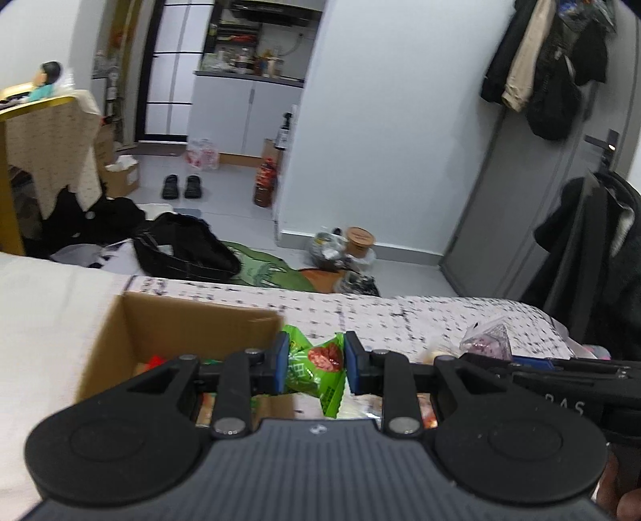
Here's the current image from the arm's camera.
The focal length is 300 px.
The green snack packet at column 317, row 367 is at a depth of fourteen centimetres.
Of the spot at column 293, row 62 and the cardboard box at column 159, row 321, the one farther from the camera is the spot at column 293, row 62.
A straight line from the cardboard box at column 159, row 321 to the spot at column 285, row 132 would be one hundred thirty-nine centimetres long.
The camera sees the spot at column 285, row 132 at a depth of one hundred forty-two centimetres.
Relative to the camera, the spot at column 487, row 254 is deeper than the spot at column 421, row 466 by one hundred twenty-two centimetres.
The camera sees the spot at column 99, row 469 at a depth of four centimetres.
Between the spot at column 187, row 26 and the spot at column 308, row 151, the object deeper in the scene is the spot at column 187, row 26.
distance from the spot at column 487, row 254 to the green snack packet at column 317, row 367 is roughly one hundred forty centimetres
